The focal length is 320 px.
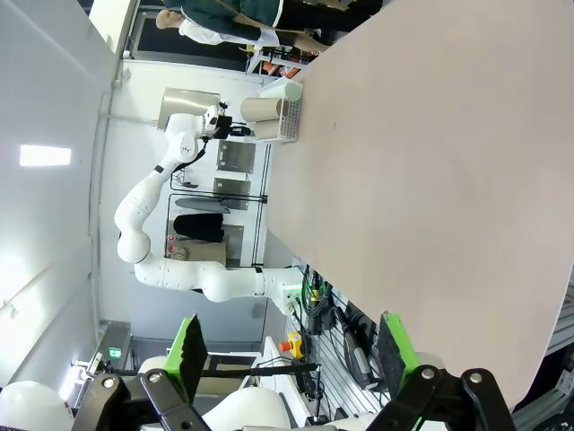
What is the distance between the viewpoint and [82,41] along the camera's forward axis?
2.340 meters

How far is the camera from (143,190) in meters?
1.050

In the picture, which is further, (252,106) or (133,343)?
(133,343)

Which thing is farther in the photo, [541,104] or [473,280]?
[473,280]

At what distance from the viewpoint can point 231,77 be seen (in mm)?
4174

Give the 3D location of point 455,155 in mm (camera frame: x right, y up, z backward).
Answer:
(219, 93, -381)

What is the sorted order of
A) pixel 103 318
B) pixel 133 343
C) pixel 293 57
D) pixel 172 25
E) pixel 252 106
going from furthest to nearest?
pixel 133 343 > pixel 103 318 > pixel 293 57 > pixel 172 25 > pixel 252 106

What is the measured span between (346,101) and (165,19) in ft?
7.221

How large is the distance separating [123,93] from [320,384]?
4.296 metres

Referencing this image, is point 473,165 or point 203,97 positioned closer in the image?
point 473,165

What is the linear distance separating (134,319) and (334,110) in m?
4.351

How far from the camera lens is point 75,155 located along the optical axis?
9.473 feet

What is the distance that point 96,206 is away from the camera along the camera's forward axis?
3.666 meters

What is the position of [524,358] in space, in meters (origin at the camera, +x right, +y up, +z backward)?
(0.242, -0.135, -0.251)

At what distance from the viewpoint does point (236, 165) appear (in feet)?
14.387

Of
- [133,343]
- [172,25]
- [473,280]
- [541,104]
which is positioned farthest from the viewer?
[133,343]

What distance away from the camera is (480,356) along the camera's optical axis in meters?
0.309

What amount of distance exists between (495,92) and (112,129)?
445.4cm

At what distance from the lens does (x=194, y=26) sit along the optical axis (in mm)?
2016

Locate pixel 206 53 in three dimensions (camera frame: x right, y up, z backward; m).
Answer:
(-1.165, 2.478, -4.086)

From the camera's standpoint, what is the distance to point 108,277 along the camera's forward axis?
393.2 centimetres

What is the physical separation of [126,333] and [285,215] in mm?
3898

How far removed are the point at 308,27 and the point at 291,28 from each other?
0.418 ft
